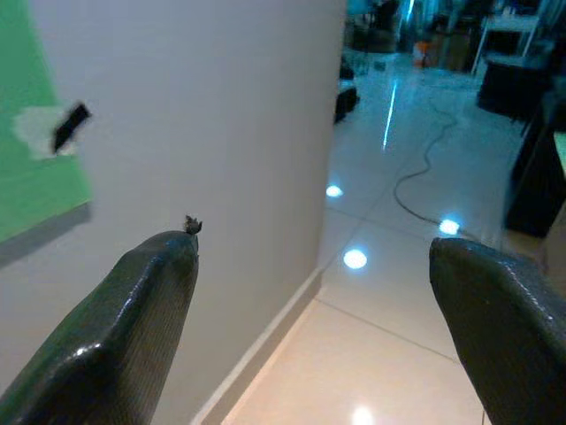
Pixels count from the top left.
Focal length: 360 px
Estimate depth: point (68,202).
approx. 346 millimetres

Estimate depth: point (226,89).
approx. 501 millimetres

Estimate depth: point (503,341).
approx. 70 millimetres

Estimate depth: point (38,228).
approx. 330 millimetres

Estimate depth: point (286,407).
approx. 886 millimetres

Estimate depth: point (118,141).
approx. 375 millimetres

